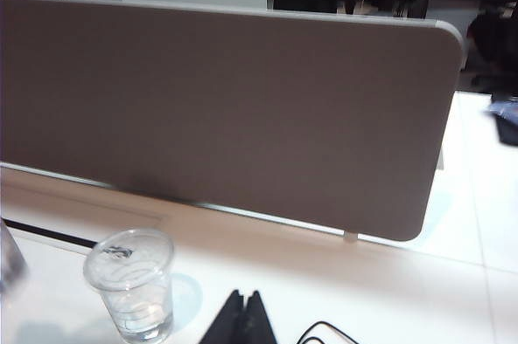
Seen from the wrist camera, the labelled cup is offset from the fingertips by 6.1 inches left.
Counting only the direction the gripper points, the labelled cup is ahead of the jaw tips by 8.6 inches.
